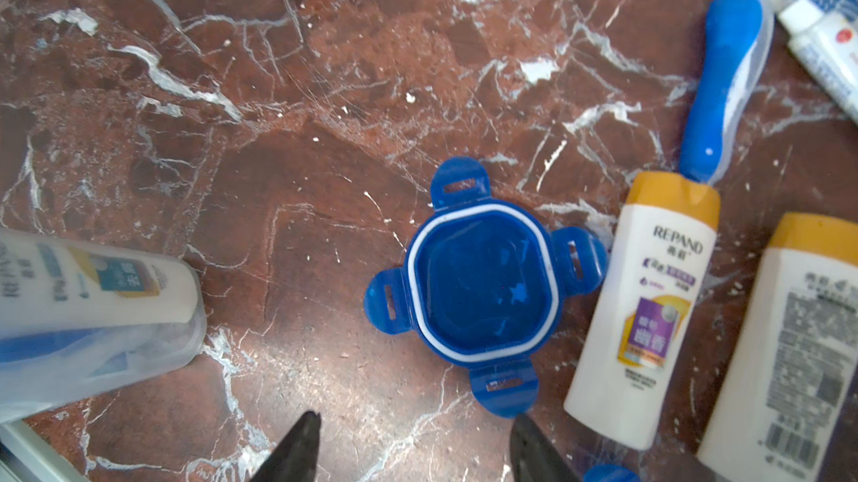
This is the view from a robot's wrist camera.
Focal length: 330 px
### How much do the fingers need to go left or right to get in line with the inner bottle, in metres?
left by 0.142m

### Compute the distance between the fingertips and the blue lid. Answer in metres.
0.101m

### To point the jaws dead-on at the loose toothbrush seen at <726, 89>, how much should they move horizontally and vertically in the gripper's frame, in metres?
right by 0.160m, up by 0.078m

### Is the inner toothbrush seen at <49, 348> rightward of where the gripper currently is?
no

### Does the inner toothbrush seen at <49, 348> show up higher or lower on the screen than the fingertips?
higher

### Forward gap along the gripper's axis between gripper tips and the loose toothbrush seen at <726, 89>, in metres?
0.120m

